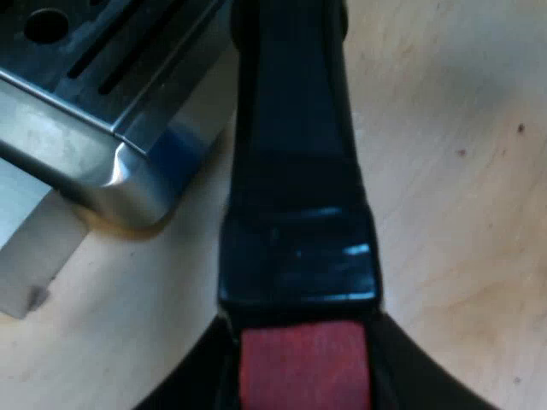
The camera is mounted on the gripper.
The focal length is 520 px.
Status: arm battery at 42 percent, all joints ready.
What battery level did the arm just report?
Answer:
The arm reported a battery level of 42 percent.
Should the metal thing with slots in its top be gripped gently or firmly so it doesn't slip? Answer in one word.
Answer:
Firmly
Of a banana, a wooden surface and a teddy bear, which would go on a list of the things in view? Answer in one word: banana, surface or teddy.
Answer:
Surface
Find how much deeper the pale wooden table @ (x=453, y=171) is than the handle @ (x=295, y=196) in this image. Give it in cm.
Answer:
by 19 centimetres
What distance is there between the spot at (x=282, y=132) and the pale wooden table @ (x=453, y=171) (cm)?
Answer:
About 21 centimetres, straight-line.
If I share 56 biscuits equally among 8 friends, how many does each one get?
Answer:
Each friend gets 7 biscuits.
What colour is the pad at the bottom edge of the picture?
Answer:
Dark pinkish red
